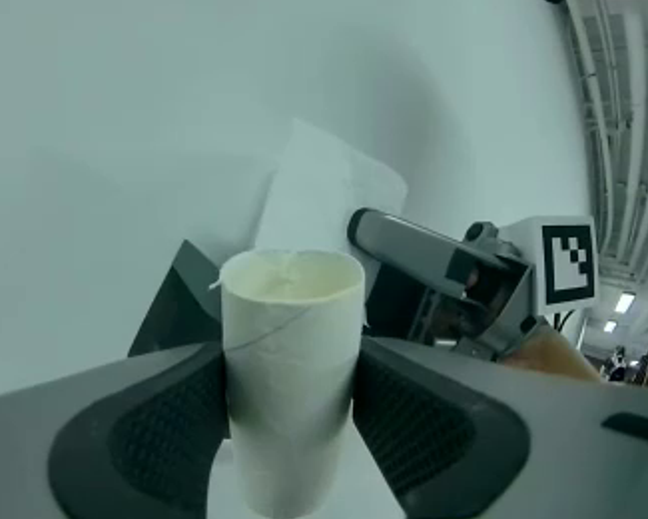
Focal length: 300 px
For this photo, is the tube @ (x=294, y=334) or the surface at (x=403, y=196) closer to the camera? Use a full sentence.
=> Out of the tube @ (x=294, y=334) and the surface at (x=403, y=196), closest to the camera is the tube @ (x=294, y=334).
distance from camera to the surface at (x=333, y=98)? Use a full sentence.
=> The estimated depth of the surface at (x=333, y=98) from the camera is 24.9 cm.
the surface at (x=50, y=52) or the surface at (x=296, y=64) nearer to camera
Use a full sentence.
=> Comparing the surface at (x=50, y=52) with the surface at (x=296, y=64), the nearer to the camera is the surface at (x=50, y=52).
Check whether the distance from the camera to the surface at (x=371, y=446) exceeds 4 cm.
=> yes
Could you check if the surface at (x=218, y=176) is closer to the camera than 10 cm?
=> no
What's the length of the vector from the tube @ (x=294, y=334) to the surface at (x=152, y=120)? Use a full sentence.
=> From the tube @ (x=294, y=334) to the surface at (x=152, y=120) it is 17.2 cm.
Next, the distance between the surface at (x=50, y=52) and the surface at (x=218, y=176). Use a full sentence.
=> The straight-line distance between the surface at (x=50, y=52) and the surface at (x=218, y=176) is 14.0 cm.
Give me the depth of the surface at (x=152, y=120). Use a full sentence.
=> Looking through the camera, the surface at (x=152, y=120) is about 16.2 cm away.
